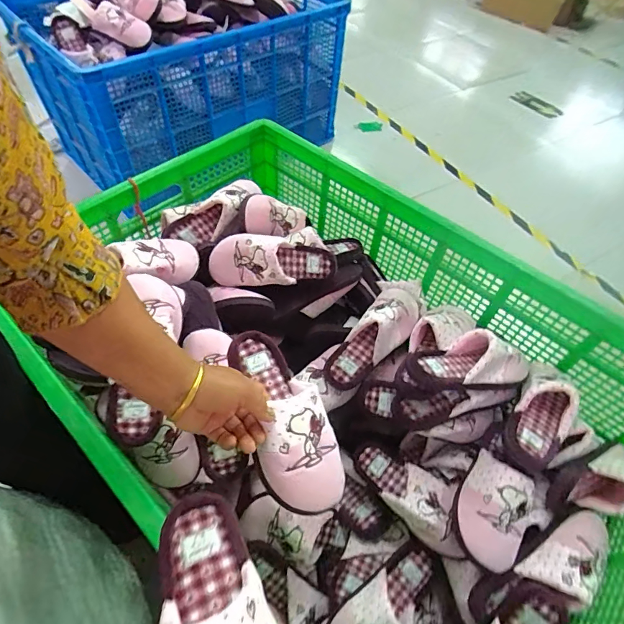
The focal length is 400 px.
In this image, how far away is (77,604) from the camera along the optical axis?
495 mm

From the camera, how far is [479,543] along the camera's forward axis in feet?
1.902

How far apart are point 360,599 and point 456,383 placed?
371 mm

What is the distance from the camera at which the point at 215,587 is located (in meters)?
0.340

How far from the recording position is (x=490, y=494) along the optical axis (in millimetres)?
599

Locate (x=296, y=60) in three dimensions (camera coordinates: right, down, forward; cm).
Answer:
(-5.5, -89.4, 142.3)

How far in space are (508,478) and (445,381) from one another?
0.166m

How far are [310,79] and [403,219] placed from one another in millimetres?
994

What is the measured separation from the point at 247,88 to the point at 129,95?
39.6 cm

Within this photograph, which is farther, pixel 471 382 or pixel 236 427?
pixel 471 382

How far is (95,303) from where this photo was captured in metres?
0.347

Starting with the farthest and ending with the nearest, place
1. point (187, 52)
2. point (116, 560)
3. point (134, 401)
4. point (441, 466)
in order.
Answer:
point (187, 52) → point (441, 466) → point (116, 560) → point (134, 401)

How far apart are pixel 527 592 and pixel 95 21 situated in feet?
5.099

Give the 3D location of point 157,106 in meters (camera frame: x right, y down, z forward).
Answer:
(-0.450, -0.597, 1.166)

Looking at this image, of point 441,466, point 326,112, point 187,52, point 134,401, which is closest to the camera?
point 134,401

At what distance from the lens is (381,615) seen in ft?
1.952

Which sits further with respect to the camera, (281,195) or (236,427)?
(281,195)

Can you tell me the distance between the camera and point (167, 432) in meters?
0.594

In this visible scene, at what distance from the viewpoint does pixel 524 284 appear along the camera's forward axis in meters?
0.701

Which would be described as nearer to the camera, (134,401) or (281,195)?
(134,401)

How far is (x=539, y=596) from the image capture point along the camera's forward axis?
556 millimetres

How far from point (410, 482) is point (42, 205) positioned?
66.9 centimetres

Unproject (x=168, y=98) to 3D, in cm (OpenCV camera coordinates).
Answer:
(-42.1, -62.6, 117.8)
